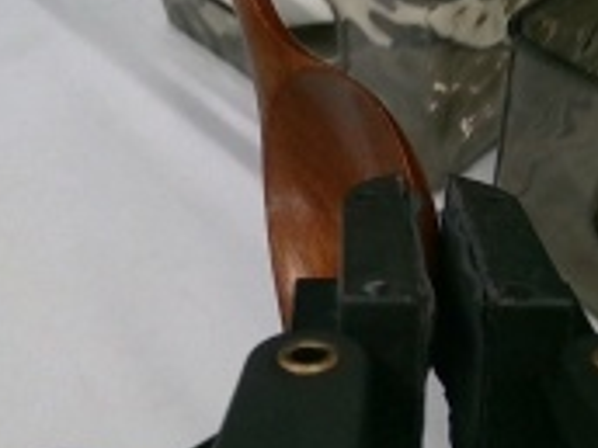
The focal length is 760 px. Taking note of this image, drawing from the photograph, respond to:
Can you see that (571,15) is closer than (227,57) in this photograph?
Yes

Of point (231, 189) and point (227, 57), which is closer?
point (231, 189)

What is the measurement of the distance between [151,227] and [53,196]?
0.130 feet

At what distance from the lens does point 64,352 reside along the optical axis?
22.1cm

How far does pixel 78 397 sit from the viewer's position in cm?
21.1

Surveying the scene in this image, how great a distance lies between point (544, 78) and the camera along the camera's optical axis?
164mm

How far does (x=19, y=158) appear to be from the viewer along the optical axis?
0.275 meters

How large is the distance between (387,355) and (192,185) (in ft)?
0.619

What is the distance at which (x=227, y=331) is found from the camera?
8.59 inches

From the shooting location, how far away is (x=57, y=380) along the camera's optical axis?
0.709 ft

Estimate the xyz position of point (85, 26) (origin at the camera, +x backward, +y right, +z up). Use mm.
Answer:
(-321, -90, 84)

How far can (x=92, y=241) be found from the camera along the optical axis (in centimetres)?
24.6

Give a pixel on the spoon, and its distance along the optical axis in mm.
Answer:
(314,137), 137 mm

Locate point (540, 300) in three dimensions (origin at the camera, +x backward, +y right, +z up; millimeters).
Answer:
(-71, 23, -7)

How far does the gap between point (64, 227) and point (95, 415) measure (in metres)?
0.070

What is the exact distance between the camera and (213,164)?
26.0 centimetres

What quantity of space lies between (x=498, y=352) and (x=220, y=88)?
226 millimetres

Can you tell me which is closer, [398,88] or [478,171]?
[398,88]
